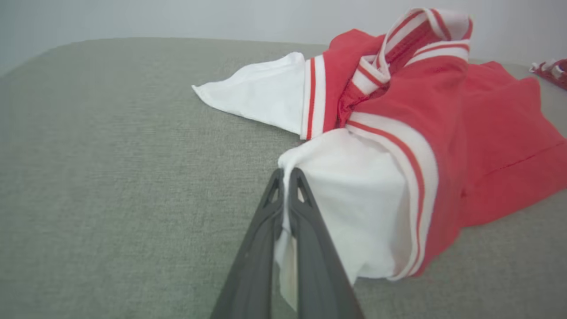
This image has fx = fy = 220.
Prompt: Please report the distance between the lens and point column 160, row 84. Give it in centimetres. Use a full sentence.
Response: The camera sees point column 160, row 84 at a depth of 22.7 cm.

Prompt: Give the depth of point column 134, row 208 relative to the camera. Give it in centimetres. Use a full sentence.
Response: The range from the camera to point column 134, row 208 is 14.1 cm.

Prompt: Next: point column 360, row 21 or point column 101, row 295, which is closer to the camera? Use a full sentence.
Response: Out of point column 360, row 21 and point column 101, row 295, closest to the camera is point column 101, row 295.

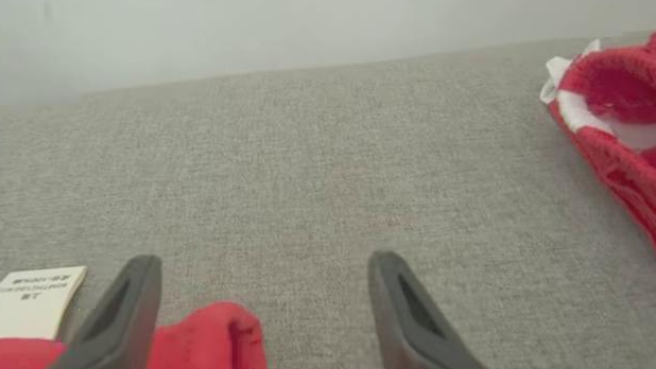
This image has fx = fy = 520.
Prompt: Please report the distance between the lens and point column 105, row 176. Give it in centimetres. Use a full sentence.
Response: The camera sees point column 105, row 176 at a depth of 18.4 cm.

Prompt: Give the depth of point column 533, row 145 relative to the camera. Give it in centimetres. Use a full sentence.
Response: The range from the camera to point column 533, row 145 is 19.3 cm.

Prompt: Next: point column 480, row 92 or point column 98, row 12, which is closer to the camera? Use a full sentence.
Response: Out of point column 480, row 92 and point column 98, row 12, closest to the camera is point column 480, row 92.

